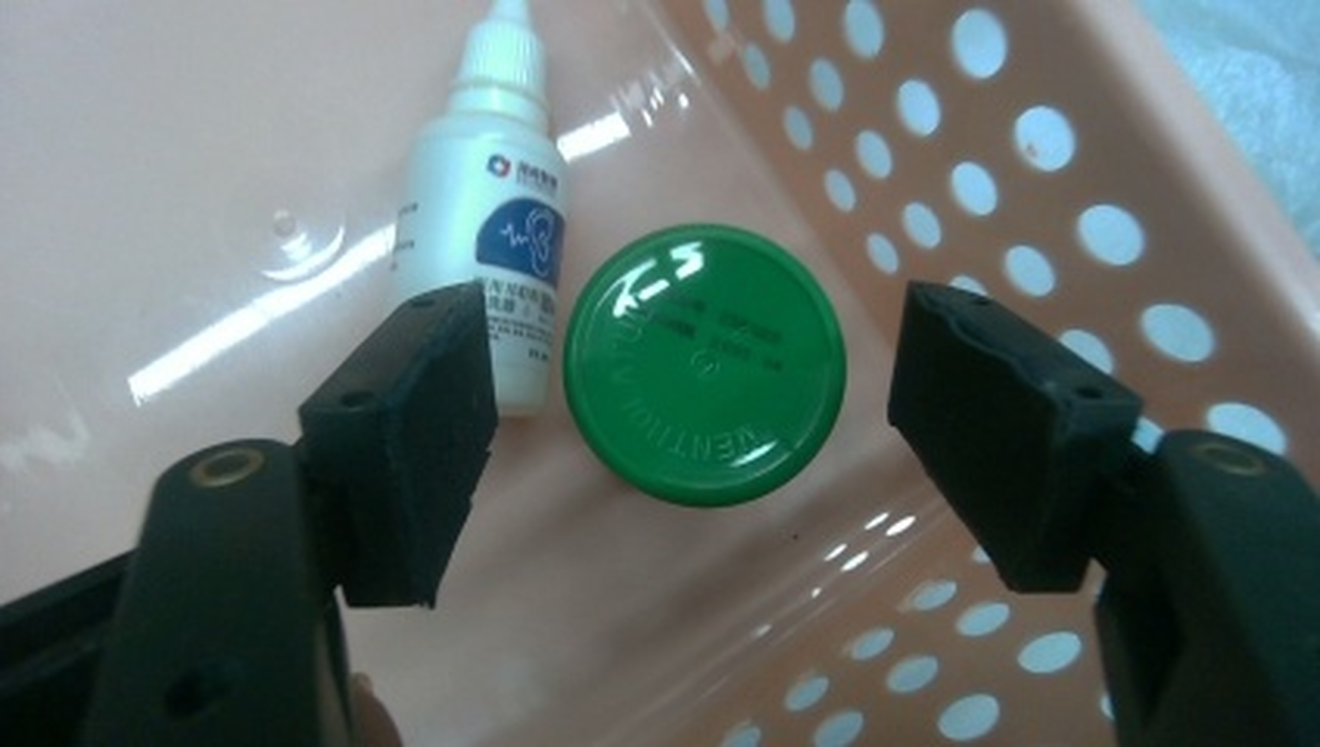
(1) Which side of the green cap at pixel 705,365 needs a block so the small white dropper bottle at pixel 493,194 can't slide sideways into it, right or left, from the camera's view?
Solution: Left.
(2) If the picture were flipped upside down, would the small white dropper bottle at pixel 493,194 be below the green cap at pixel 705,365?
Solution: Yes.
(3) If the robot visits the small white dropper bottle at pixel 493,194 first and then the green cap at pixel 705,365, which way does it travel between them, right or left?
Solution: Right.
